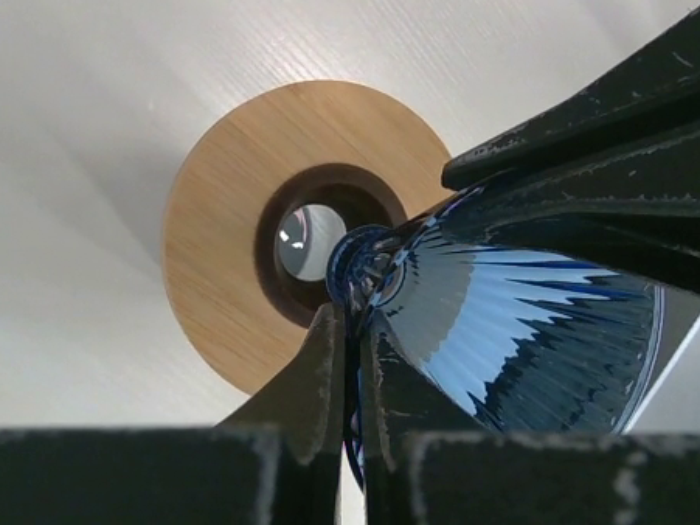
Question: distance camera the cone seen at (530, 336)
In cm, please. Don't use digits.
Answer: eighteen centimetres

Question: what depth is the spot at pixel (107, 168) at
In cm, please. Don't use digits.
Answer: thirty-two centimetres

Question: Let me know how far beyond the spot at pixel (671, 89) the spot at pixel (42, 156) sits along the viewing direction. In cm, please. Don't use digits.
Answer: twenty centimetres

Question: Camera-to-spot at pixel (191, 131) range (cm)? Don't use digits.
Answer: thirty-three centimetres

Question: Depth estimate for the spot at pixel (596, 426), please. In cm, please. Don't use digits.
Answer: seventeen centimetres

